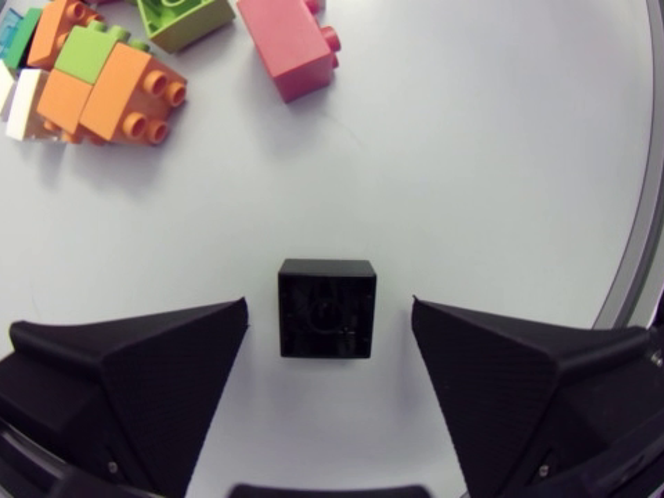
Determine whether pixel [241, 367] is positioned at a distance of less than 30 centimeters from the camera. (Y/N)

Y.

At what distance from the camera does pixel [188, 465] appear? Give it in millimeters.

69 millimeters from the camera.

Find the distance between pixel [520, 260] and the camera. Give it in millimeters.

Approximately 123 millimeters.

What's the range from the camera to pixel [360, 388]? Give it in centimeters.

The camera is 13.5 centimeters from pixel [360, 388].

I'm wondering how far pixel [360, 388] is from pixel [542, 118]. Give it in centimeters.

14.9 centimeters

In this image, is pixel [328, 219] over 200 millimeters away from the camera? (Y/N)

N.

